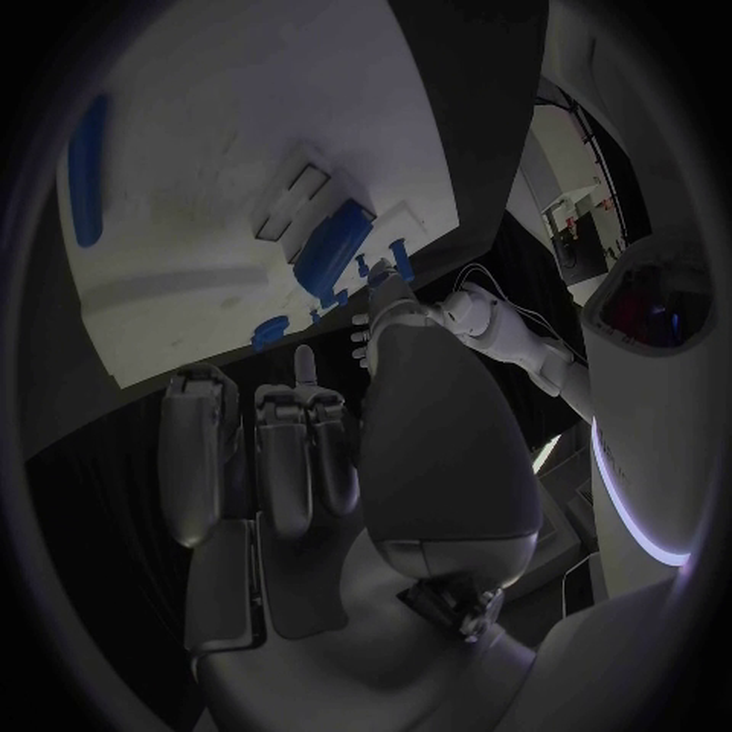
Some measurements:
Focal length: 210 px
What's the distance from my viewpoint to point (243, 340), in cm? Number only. 32.4
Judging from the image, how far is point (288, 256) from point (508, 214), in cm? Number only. 149.5
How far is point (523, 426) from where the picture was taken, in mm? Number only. 1105
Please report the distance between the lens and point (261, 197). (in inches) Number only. 3.9
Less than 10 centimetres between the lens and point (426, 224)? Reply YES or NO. NO.
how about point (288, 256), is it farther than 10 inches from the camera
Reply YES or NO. NO.
